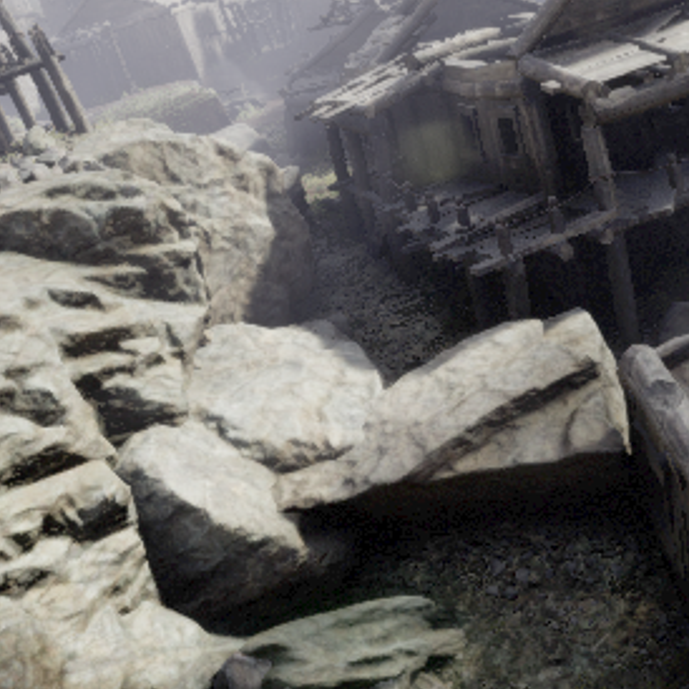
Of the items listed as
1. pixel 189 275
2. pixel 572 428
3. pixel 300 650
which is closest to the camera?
pixel 300 650

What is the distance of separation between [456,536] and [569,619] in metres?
2.45

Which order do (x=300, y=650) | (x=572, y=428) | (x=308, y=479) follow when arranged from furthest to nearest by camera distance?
(x=308, y=479) > (x=572, y=428) > (x=300, y=650)

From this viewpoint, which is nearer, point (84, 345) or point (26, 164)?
point (84, 345)

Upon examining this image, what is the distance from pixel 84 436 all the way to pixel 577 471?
7.01 m

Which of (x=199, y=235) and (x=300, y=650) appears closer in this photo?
(x=300, y=650)

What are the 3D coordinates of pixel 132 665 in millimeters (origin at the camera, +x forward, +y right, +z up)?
(10392, -2498, -3807)

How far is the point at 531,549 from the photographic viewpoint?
478 inches

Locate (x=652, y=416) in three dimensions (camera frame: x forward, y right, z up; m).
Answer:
(9.48, 3.73, -0.84)

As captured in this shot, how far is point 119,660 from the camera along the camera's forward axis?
34.0ft

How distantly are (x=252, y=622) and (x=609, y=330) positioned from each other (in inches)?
376

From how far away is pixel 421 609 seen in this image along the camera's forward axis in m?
11.3

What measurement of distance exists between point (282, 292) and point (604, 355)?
9.46 metres

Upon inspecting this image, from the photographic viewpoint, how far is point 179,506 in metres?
11.9

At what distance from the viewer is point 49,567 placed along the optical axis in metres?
10.6

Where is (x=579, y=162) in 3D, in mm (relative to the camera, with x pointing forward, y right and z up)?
(17483, 5353, 4149)

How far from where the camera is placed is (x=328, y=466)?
12.7m

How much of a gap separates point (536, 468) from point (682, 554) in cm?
239

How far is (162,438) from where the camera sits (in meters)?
13.0

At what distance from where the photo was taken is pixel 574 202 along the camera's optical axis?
54.9 ft

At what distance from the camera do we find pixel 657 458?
934 centimetres

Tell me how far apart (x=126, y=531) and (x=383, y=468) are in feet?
12.0

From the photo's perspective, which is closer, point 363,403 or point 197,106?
point 363,403
